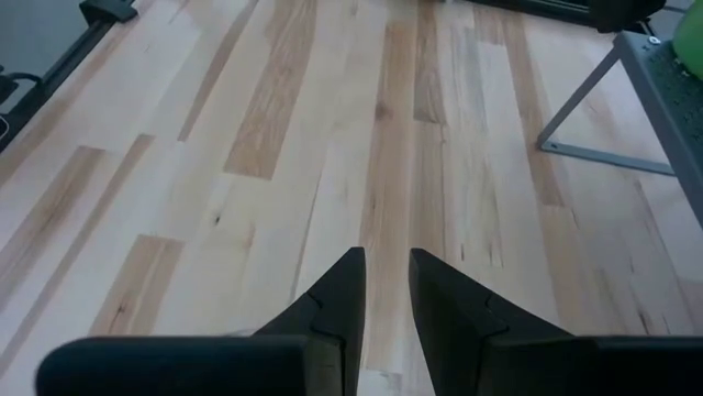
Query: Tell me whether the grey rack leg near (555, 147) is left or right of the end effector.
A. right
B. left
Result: A
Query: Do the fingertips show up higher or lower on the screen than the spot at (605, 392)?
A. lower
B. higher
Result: B
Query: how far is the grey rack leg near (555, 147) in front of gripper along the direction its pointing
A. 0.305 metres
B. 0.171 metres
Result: A
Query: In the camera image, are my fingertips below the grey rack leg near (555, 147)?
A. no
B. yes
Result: B
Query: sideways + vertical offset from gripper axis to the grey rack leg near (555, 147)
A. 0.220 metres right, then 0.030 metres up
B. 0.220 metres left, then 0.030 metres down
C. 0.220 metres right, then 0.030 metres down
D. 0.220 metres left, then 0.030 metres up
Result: C
